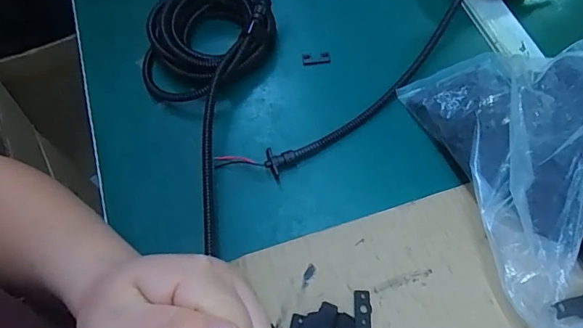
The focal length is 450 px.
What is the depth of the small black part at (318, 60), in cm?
45.8
